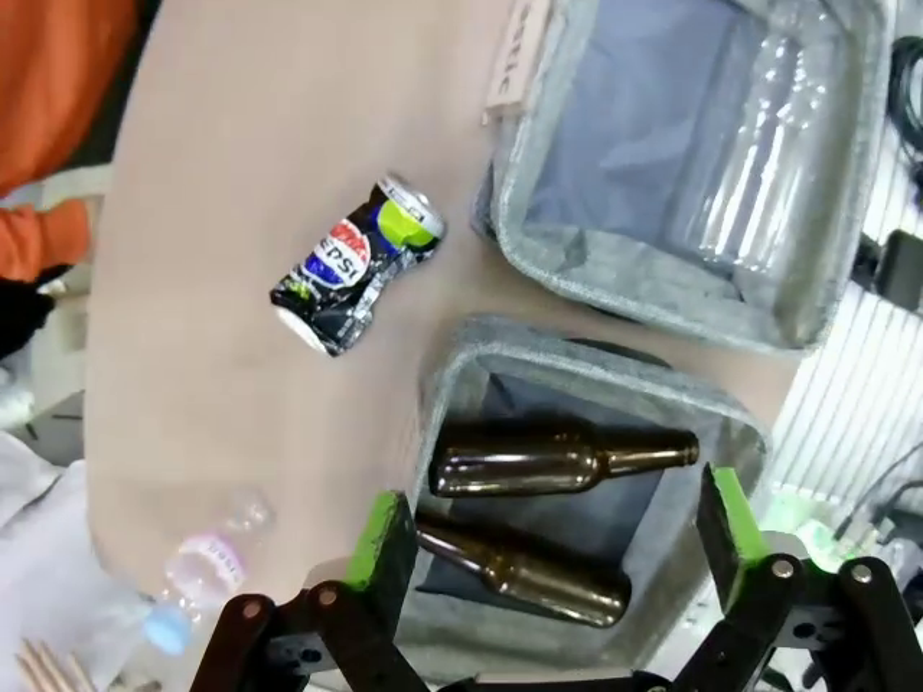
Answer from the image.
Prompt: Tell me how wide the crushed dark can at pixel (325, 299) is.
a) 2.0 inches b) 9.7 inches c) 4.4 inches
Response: a) 2.0 inches

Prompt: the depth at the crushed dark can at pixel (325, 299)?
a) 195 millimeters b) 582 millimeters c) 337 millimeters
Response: c) 337 millimeters

